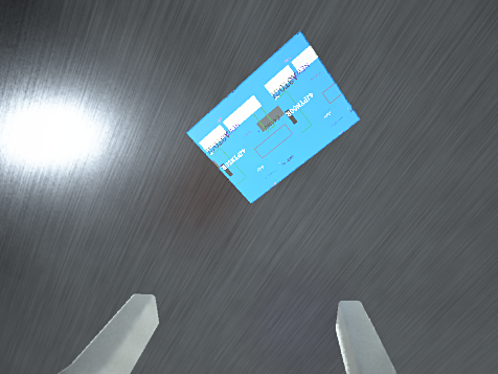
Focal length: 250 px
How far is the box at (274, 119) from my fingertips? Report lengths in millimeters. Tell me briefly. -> About 100 mm from the box.
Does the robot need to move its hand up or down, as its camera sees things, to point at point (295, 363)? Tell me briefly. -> Down from the camera's view.
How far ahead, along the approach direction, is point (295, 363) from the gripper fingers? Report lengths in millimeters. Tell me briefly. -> 112 mm.
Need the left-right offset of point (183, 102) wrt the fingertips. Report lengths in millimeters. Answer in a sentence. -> That's 54 mm to the left.
